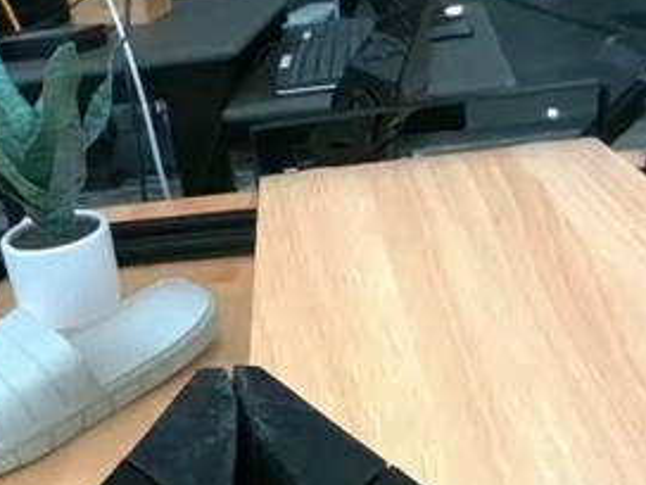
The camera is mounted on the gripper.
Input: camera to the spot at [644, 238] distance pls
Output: approximately 36.3 centimetres
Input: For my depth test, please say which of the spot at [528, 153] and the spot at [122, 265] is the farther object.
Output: the spot at [122, 265]
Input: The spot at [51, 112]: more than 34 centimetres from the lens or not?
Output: yes
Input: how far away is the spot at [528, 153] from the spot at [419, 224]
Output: approximately 11.2 centimetres
